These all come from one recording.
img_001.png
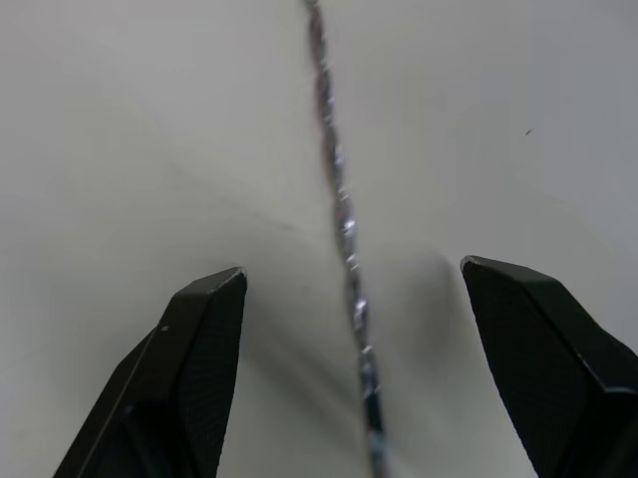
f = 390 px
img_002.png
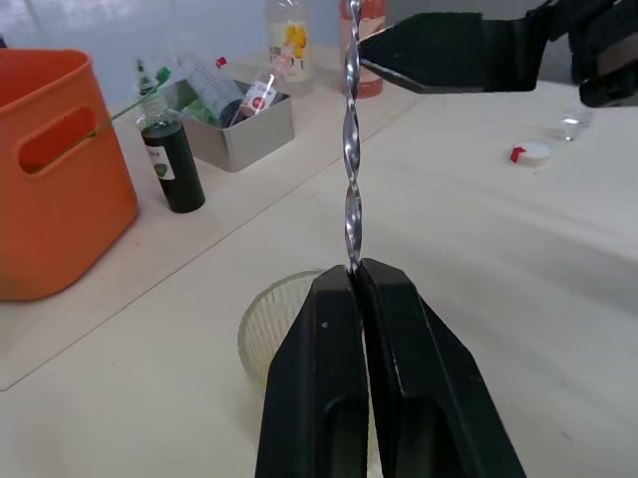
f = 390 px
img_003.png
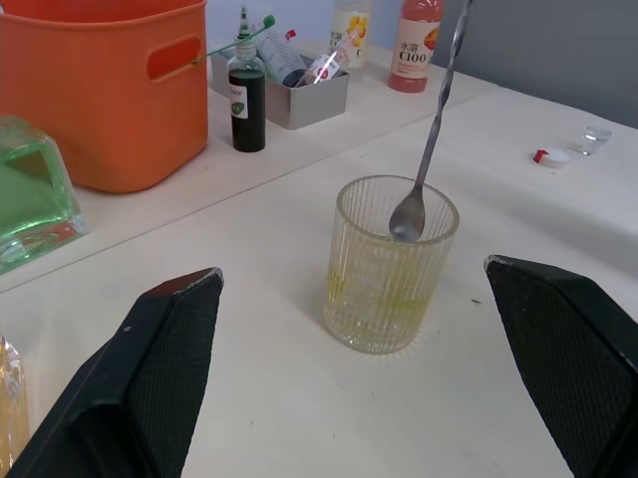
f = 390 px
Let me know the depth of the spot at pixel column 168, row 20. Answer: 0.319 meters
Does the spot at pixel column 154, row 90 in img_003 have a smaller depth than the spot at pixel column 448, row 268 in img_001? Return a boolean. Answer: False
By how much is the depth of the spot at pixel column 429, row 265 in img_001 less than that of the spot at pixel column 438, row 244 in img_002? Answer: 0.226 meters
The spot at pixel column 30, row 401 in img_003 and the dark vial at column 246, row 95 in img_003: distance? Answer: 0.312 meters
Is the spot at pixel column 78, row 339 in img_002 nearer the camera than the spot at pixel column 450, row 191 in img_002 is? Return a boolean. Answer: True
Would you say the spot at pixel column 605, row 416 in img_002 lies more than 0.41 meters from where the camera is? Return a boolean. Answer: False
